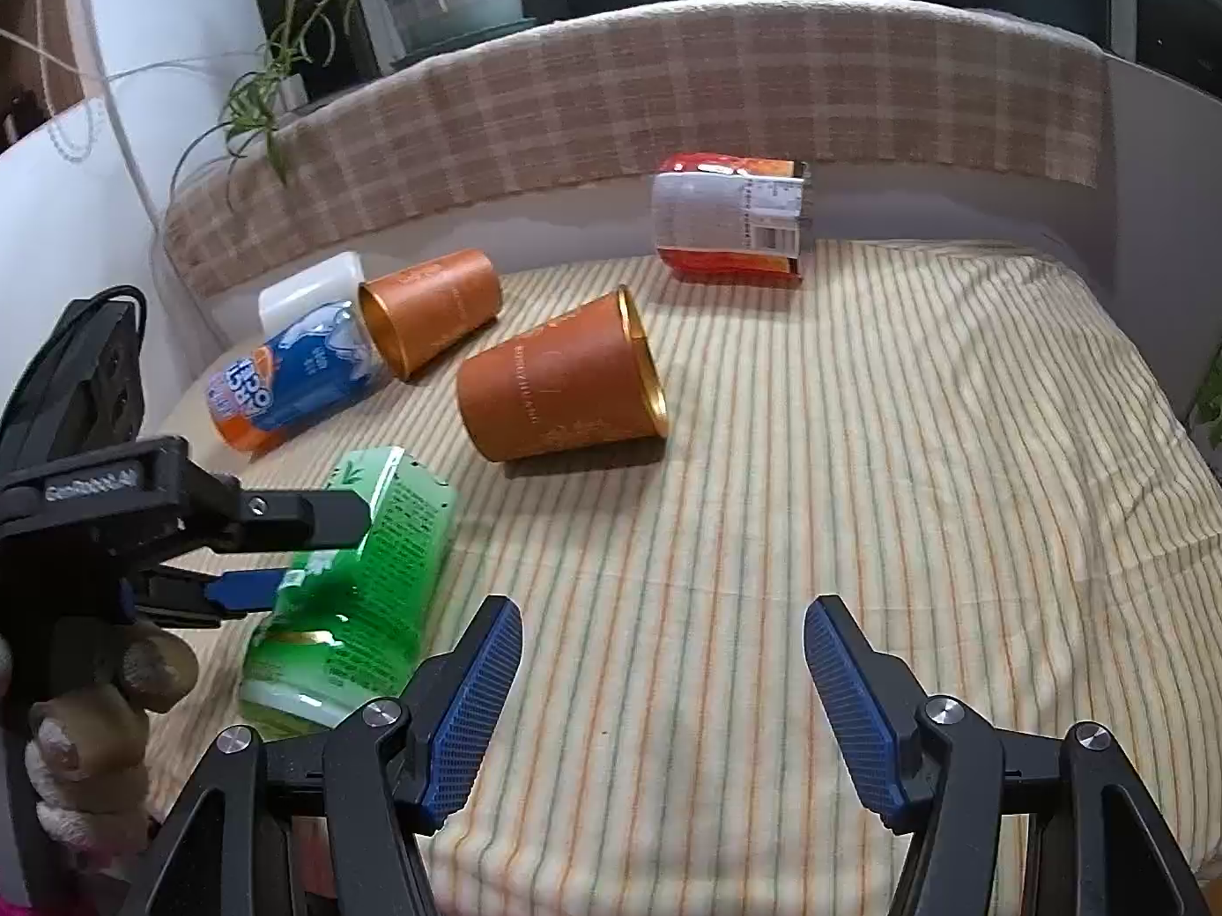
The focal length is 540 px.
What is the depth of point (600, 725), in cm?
16.8
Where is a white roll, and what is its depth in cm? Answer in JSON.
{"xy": [333, 277], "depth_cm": 35.6}
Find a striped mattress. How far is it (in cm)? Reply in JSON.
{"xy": [930, 437], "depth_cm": 22.9}
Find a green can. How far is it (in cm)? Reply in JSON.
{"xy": [344, 635], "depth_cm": 14.2}
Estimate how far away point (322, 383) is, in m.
0.300
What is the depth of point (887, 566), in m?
0.192
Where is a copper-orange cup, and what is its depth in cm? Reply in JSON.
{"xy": [578, 381], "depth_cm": 21.5}
